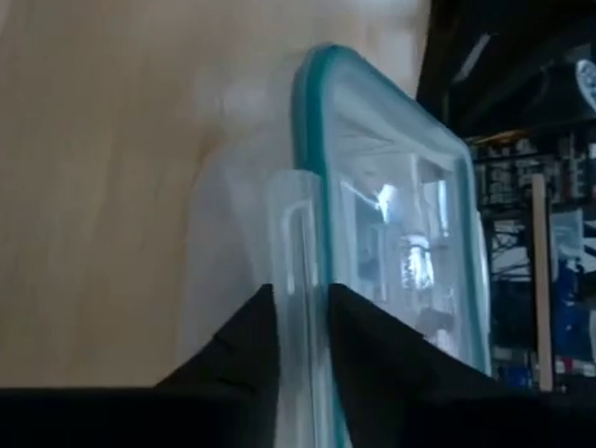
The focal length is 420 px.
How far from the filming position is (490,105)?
0.717 feet

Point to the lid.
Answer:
(396, 188)

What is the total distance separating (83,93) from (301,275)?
10.2cm

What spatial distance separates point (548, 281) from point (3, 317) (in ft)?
8.031

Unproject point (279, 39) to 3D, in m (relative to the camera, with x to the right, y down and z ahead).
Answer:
(-0.011, -0.110, 0.251)

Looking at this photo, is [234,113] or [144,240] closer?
[144,240]

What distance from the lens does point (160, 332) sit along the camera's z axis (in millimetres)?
163

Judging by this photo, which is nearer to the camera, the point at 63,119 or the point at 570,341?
the point at 63,119

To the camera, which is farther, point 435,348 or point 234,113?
point 234,113

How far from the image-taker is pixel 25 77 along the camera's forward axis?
0.406ft

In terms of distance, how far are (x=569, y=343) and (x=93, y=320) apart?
280.9cm

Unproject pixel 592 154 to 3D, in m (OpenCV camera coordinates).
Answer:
(1.750, -0.411, 2.644)

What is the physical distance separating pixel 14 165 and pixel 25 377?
6.4 cm

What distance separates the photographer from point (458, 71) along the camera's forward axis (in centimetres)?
21.7

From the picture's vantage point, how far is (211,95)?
0.648ft

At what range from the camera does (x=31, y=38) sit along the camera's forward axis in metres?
0.126

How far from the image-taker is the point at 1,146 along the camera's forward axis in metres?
0.116

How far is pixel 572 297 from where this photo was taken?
241.7cm
